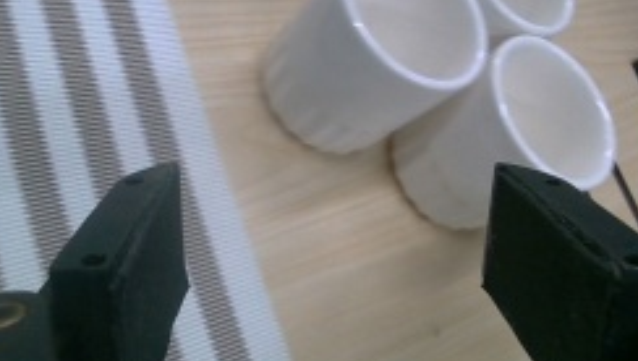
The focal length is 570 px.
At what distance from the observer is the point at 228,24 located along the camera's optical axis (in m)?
0.240

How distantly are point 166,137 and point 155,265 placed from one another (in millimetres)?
131

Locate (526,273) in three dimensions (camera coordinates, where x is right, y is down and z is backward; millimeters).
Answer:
(33, 15, -92)

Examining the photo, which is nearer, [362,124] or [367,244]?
[362,124]

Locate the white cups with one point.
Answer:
(380, 40)

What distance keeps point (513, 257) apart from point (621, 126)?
1.049ft

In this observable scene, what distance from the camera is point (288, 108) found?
0.223 meters

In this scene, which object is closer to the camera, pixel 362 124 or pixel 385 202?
pixel 362 124

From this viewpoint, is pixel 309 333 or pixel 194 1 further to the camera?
pixel 194 1

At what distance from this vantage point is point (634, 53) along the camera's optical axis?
412mm

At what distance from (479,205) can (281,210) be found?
3.15 inches

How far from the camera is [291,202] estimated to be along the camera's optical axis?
0.227 metres

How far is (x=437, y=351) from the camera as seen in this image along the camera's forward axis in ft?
0.788

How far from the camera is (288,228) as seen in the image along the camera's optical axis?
222mm

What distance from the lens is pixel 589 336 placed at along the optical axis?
0.252 feet

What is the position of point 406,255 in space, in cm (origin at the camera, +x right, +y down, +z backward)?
(3.7, 3.2, -24.8)

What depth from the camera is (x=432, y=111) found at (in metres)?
0.230
